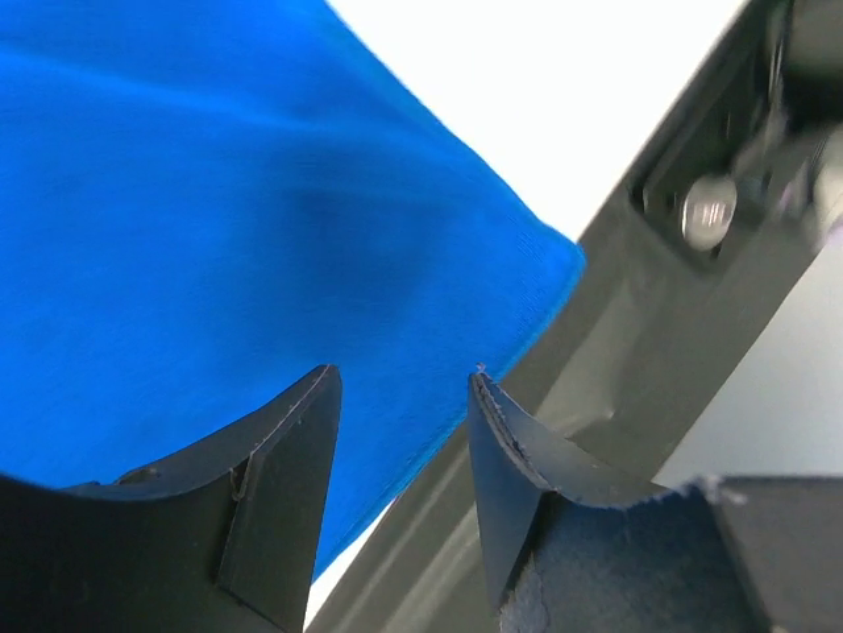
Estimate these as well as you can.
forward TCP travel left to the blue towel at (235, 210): 0.058 m.
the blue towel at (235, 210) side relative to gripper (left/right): Left.
